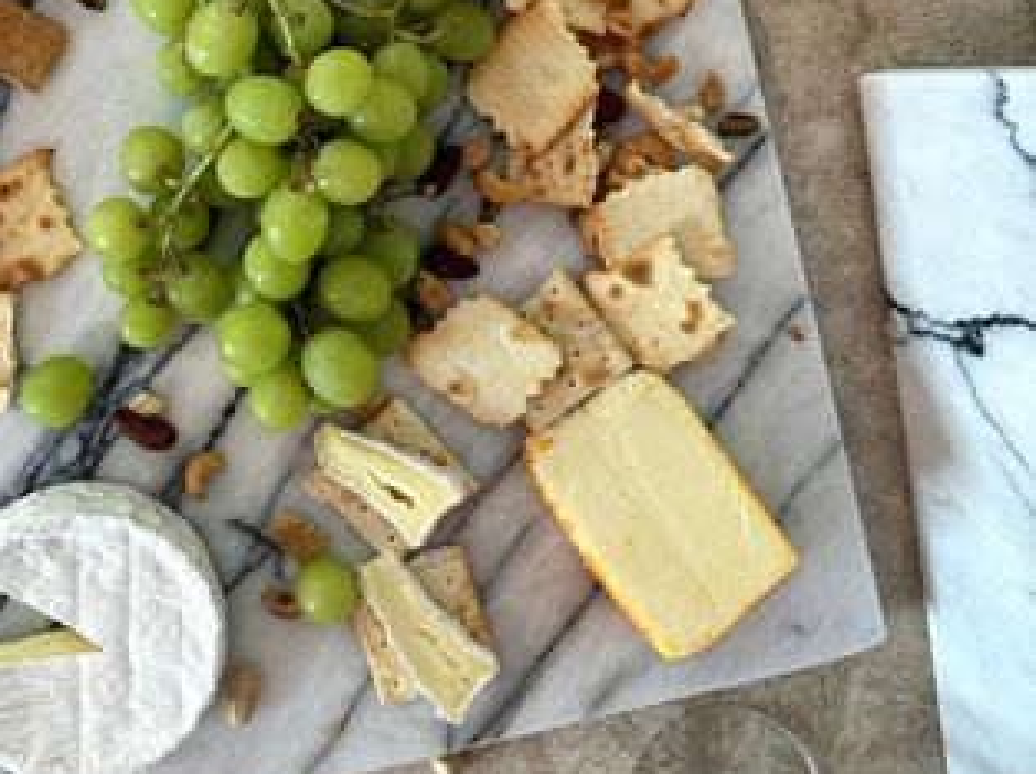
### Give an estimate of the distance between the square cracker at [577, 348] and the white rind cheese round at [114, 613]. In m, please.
0.193 m

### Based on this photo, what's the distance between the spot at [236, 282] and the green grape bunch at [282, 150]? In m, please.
About 0.058 m apart.

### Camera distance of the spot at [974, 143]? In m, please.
About 0.907 m.

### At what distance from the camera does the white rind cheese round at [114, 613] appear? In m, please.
Close to 0.930 m.

